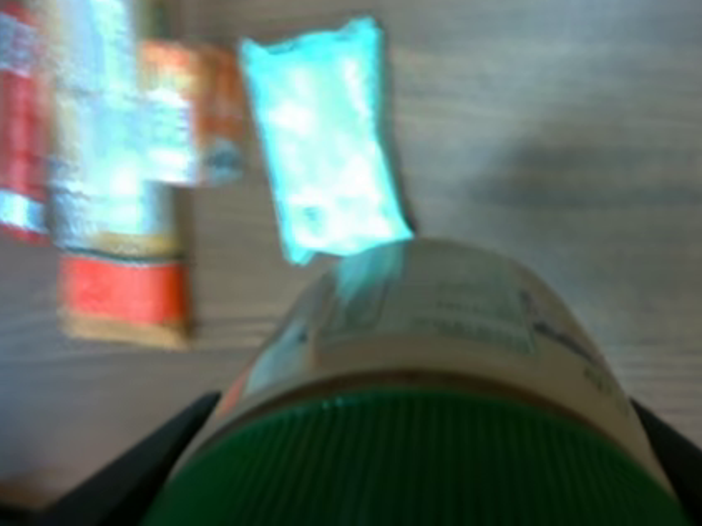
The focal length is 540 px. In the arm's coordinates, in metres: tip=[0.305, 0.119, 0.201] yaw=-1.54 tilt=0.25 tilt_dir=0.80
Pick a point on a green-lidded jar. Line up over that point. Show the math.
Green-lidded jar: at (425, 407)
Where the gripper would land: (493, 192)
Gap right in the image ≈ 0.006 m, after correcting for the viewing angle (in raw pixels, the point is left of the landing spot)
Gap up in the image ≈ 0.022 m, after correcting for the viewing angle (in raw pixels, the point is below the landing spot)
Image right, in the arm's axes = (cos(yaw), sin(yaw)) = (cos(-1.54), sin(-1.54)) = (0.031, -1.000)
Image up, in the arm's axes = (-sin(yaw), cos(yaw)) = (1.000, 0.031)
Move = gap right × image right + gap up × image up = 0.006 × (0.031, -1.000) + 0.022 × (1.000, 0.031) = (0.022, -0.005) m
Goal = tip + move = (0.305, 0.119) + (0.022, -0.005) = (0.327, 0.114) m
Distance to move = √(0.022² + (-0.005)²) = 0.023 m
Lined up before moving (within 0.02 m)? 0.023 ≥ 0.02, so no
